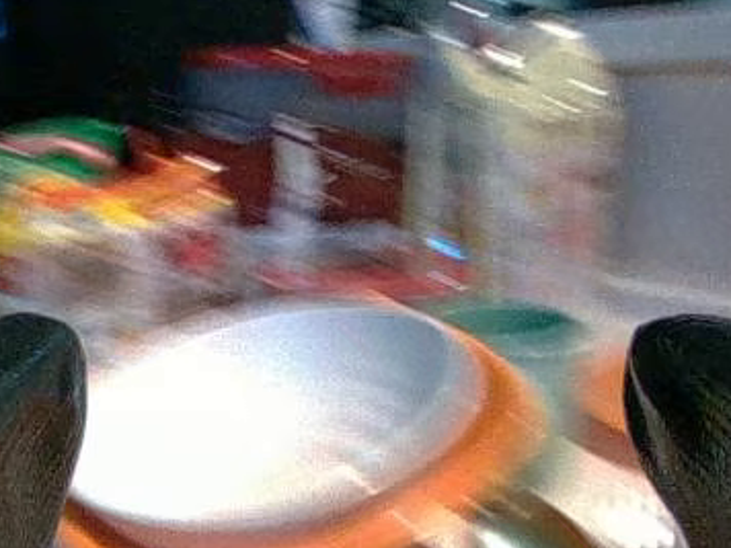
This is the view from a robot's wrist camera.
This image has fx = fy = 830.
From where the picture was taken, the surface at [534, 48] is about 64 centimetres away.
Weighing the surface at [508, 245] against the surface at [31, 286] for camera distance, the nearer is the surface at [31, 286].
The real-world distance between the surface at [534, 48] and the surface at [653, 351] is approximately 59 centimetres.
